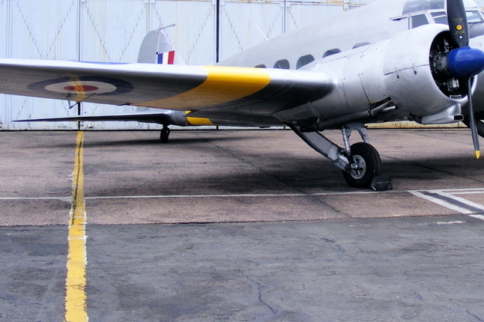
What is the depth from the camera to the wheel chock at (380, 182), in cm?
914.8
